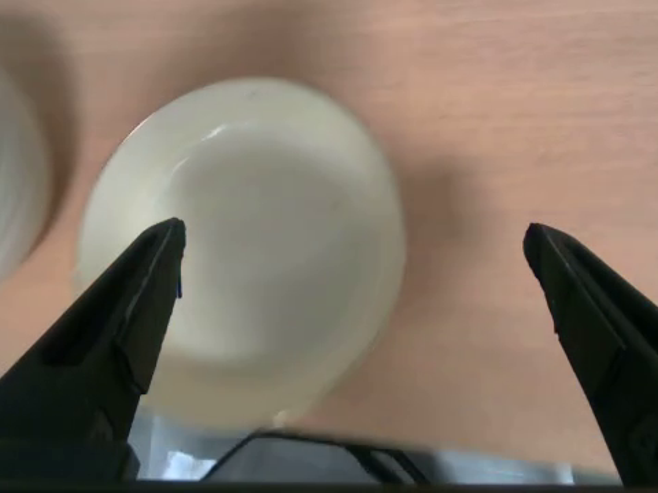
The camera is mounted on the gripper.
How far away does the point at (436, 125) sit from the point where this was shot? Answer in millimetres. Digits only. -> 185
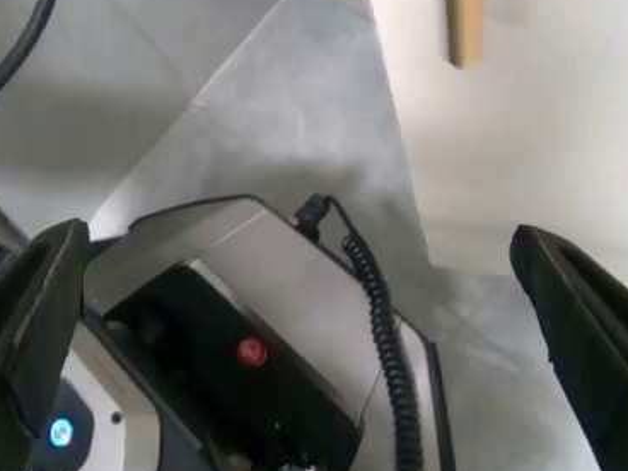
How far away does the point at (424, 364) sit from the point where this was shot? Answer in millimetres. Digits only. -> 621
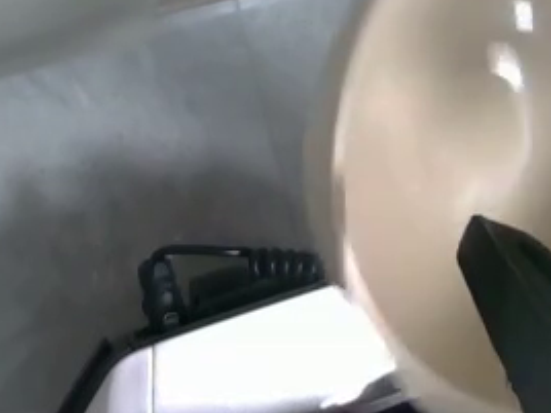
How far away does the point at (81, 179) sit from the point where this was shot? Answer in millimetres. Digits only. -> 627
